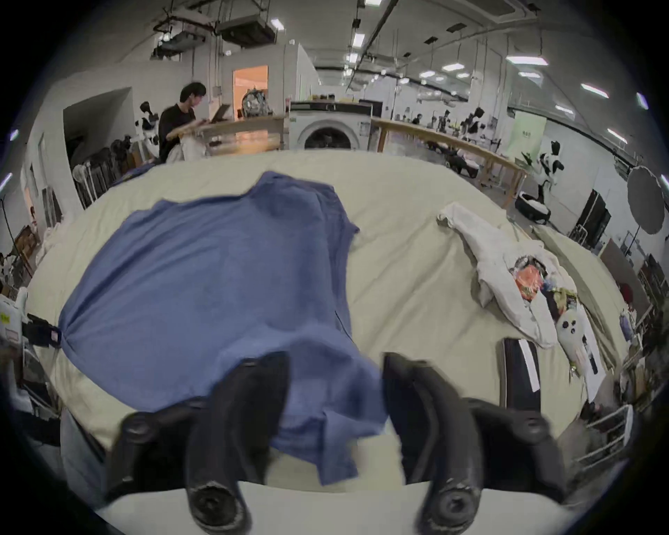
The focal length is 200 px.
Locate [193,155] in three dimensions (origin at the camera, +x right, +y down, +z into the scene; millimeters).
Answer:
(-1186, -945, 1211)

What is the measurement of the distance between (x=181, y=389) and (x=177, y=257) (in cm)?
22.9

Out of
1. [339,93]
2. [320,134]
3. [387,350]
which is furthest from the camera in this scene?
[339,93]

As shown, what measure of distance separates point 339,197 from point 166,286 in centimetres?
39.1

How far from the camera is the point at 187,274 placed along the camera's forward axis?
25.0 cm

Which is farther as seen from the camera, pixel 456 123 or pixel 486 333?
pixel 456 123

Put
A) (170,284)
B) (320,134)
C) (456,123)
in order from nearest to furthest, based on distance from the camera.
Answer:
(170,284), (320,134), (456,123)

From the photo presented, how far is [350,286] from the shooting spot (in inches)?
10.36

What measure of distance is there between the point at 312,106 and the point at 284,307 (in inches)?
56.77

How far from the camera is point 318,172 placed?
1.849ft

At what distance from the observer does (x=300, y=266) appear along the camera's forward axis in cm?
26.8

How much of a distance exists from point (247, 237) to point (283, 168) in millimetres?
393

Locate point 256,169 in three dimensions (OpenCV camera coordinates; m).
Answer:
(-0.261, -0.329, 0.583)

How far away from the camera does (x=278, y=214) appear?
0.36m

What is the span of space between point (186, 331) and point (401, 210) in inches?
17.78

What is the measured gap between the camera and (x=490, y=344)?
0.663 feet

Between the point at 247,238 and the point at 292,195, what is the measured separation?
0.12 metres

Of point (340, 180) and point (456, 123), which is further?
point (456, 123)

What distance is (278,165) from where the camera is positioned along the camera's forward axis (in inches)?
24.20

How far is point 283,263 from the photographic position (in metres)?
0.27

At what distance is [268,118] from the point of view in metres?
1.19

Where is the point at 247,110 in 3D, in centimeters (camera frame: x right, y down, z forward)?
(-71.3, -129.8, 119.4)

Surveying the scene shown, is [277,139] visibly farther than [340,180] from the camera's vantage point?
Yes
